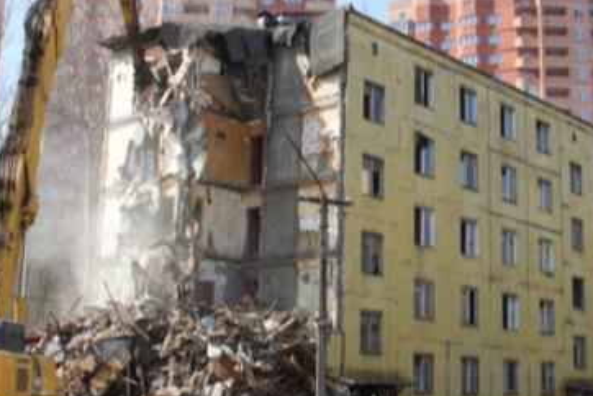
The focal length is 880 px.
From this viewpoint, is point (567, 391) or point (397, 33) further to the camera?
point (567, 391)

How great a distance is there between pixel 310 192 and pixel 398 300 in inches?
176

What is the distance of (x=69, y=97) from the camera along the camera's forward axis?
4082 centimetres

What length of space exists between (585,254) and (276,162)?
16.3 meters

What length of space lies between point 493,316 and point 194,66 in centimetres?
1395

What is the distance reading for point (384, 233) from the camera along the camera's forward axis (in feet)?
91.7

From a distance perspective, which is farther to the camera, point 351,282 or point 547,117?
point 547,117

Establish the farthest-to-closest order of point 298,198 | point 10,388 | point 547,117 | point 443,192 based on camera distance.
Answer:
point 547,117, point 443,192, point 298,198, point 10,388

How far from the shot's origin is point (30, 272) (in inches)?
1832

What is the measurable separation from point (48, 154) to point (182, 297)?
26.6 m

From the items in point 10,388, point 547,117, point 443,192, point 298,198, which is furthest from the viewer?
point 547,117

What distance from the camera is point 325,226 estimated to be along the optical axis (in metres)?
20.2

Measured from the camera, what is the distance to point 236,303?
28.5m

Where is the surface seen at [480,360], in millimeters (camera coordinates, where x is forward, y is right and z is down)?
(30957, 6417, 5685)

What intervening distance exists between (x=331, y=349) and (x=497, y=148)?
12114 mm

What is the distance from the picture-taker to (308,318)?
997 inches

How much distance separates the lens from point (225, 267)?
28.5 m

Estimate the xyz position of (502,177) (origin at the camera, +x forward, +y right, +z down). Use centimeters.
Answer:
(3371, 780, -78)

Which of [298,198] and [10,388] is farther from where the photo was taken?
[298,198]

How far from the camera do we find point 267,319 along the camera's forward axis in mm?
24516

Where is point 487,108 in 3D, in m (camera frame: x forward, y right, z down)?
(33.51, 7.21, -3.38)

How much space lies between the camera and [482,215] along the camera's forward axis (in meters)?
32.2

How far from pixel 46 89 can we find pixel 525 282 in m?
23.7
